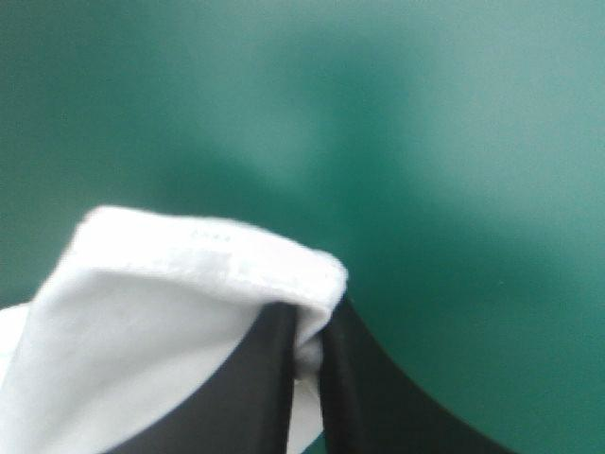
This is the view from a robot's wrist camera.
Prompt: Out of the point at (230,96) and the point at (92,304), which is closer in?
Response: point at (230,96)

Prompt: Along the viewing direction, how far away is the point at (197,144) in m? A rough figure will do. Digits only.
Response: 0.11

Prompt: Distance of the point at (92,165) from the lens in m? A rough figure will do. Digits only.
Response: 0.12

Prompt: What's the depth of the point at (46,63) in this frame in m? A rough figure will do. Digits only.
Response: 0.11

Prompt: Give the 3D distance separating the point at (58,170) and the point at (230,96). Use m. A rough figure will do. Digits only.
Response: 0.05

Prompt: Is the point at (58,170) out past 0.3 m from the camera?
Response: No

